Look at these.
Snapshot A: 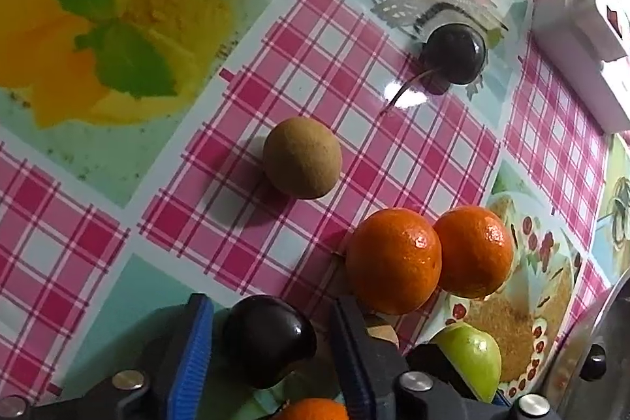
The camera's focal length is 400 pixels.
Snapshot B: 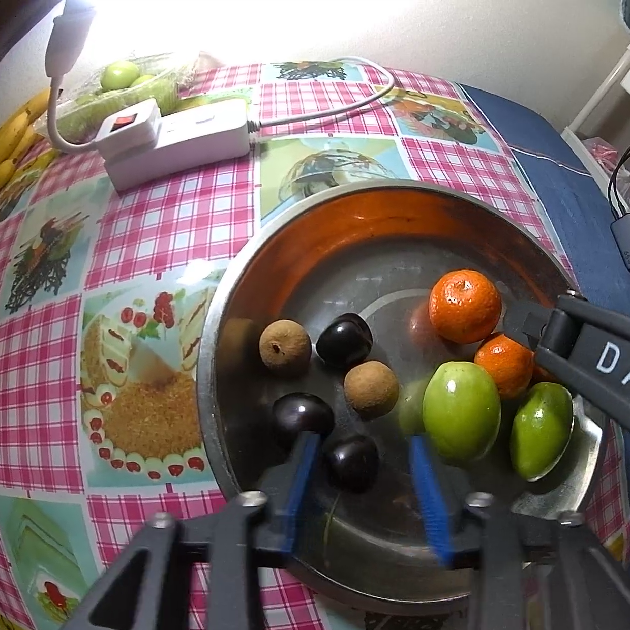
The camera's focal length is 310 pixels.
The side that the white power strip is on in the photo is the left.
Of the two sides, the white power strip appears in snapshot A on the right.
